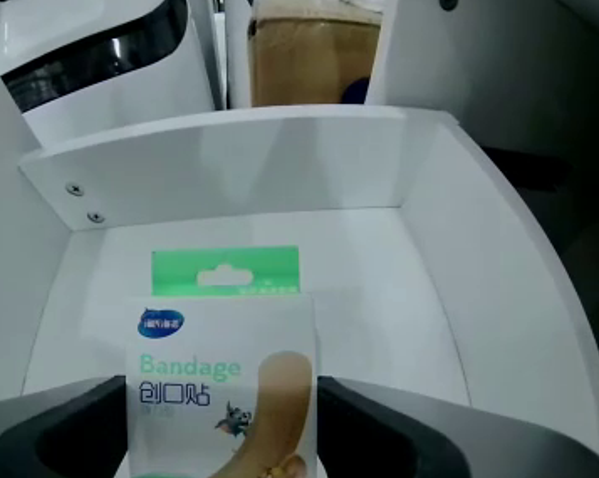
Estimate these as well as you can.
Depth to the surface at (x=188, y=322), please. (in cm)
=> Roughly 9.2 centimeters
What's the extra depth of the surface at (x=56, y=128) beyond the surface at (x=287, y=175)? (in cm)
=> Roughly 19.5 centimeters
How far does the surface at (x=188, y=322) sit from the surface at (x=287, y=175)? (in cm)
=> Roughly 10.7 centimeters
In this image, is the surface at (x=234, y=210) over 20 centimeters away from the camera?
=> No
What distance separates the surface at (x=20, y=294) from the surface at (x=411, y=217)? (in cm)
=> Roughly 27.9 centimeters
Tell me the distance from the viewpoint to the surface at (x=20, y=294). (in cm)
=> Roughly 9.9 centimeters
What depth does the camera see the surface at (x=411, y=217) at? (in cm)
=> Roughly 18.8 centimeters
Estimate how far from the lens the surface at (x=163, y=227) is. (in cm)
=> Roughly 16.8 centimeters
